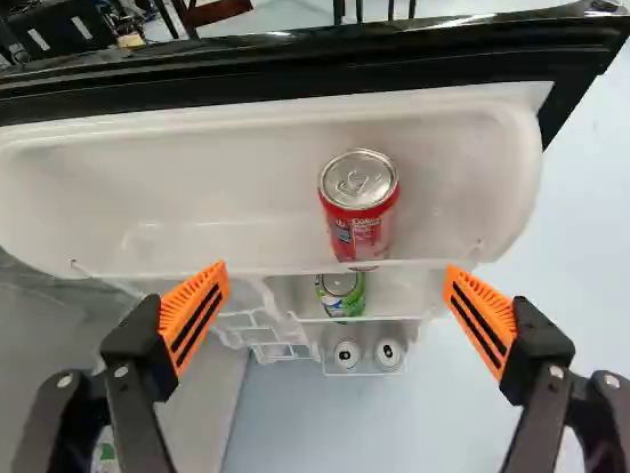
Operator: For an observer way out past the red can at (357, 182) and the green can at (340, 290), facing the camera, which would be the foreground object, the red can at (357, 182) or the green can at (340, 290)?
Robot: the green can
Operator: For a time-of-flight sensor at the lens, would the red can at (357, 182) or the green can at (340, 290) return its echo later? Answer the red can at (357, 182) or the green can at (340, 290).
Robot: the green can
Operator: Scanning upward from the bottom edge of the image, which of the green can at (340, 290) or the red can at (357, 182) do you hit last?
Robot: the red can
